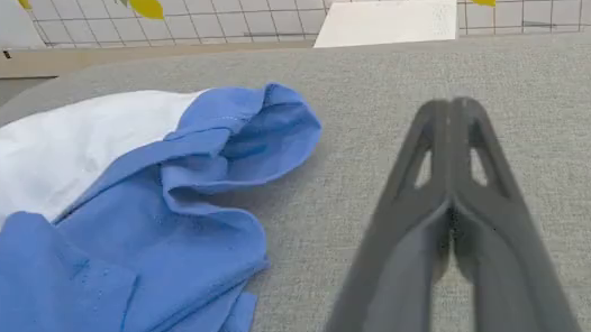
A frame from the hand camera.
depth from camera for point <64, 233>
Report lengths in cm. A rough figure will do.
Approximately 28 centimetres.
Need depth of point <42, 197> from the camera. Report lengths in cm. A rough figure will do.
Approximately 33 centimetres.
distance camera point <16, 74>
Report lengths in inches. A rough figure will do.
Approximately 51 inches.
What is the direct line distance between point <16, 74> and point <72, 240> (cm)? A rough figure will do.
Approximately 114 centimetres.
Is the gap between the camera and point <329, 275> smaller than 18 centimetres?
Nope.
